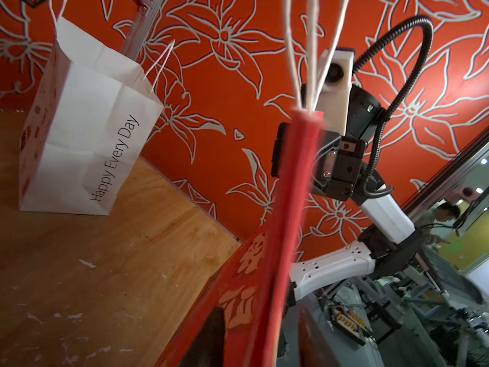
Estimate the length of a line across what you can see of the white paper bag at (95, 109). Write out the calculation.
Real size ~ 33.5 cm
Edges: (65, 212), (113, 50)
Size in pixels = sqrt((113 - 65)**2 + (212 - 50)**2) = 169 px
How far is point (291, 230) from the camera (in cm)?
7.3
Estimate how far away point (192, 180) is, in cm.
84.0
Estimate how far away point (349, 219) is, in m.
0.77
